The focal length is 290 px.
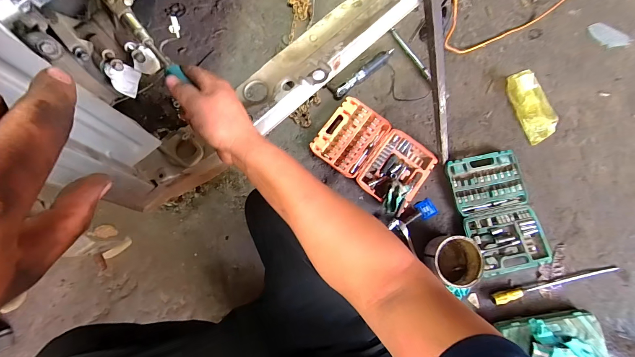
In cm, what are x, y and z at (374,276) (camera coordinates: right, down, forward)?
(6.6, 11.3, 33.3)

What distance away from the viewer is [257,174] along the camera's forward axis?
36.2 cm

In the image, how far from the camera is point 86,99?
33.4cm

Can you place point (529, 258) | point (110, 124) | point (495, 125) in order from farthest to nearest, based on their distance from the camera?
point (495, 125) > point (529, 258) > point (110, 124)

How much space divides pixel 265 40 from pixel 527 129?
40.62 inches

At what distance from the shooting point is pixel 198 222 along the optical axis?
0.970 metres

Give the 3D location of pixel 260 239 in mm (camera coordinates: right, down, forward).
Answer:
(-103, 111, 523)

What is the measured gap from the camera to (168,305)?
2.983ft

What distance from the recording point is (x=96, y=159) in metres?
0.369

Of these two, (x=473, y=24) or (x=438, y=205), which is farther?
(x=473, y=24)

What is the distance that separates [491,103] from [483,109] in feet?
0.119

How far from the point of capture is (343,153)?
1.010m

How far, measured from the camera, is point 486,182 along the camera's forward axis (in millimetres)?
994

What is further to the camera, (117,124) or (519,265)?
(519,265)

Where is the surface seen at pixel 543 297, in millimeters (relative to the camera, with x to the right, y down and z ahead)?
(746, 392, 953)

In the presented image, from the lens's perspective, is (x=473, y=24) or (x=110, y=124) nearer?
(x=110, y=124)

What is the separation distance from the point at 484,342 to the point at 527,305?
3.096ft

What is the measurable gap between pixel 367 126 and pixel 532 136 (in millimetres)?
609

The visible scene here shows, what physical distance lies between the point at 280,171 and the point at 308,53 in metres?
0.298

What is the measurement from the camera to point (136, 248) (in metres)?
0.956

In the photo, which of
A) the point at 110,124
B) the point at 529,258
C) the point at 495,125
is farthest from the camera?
the point at 495,125

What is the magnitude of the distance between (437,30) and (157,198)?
0.650 metres

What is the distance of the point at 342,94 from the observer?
3.459ft
